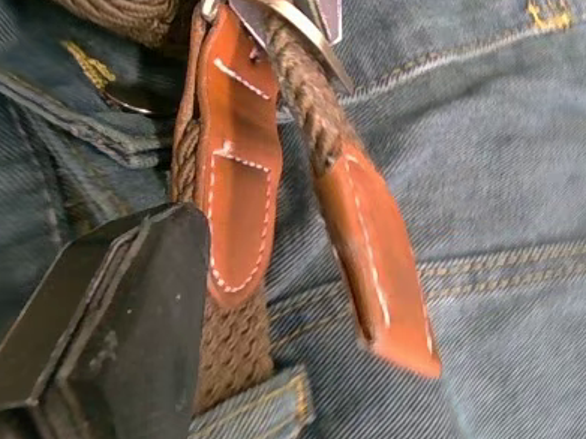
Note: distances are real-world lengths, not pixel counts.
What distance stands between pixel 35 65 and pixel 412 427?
130 millimetres

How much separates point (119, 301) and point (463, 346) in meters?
0.126

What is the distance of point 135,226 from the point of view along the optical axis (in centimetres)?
8.2

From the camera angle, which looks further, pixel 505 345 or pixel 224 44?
pixel 505 345

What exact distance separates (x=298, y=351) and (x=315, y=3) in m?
0.084

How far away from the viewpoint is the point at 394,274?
3.82 inches

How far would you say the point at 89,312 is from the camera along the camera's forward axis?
2.63 inches

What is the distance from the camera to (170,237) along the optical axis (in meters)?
0.085

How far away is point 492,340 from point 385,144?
0.068 meters

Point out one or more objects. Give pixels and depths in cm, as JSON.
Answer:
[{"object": "braided belt", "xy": [213, 361], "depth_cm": 12.8}]

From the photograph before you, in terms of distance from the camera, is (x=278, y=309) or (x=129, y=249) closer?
(x=129, y=249)

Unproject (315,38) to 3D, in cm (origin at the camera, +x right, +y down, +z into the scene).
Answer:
(0.5, -3.6, 11.4)

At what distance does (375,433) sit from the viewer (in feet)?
0.496

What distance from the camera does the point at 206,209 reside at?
114 millimetres

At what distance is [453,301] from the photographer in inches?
6.77

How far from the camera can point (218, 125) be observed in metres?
0.118

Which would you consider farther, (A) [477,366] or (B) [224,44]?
(A) [477,366]

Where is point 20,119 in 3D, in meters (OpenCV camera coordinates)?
(-0.062, -0.023, 0.139)
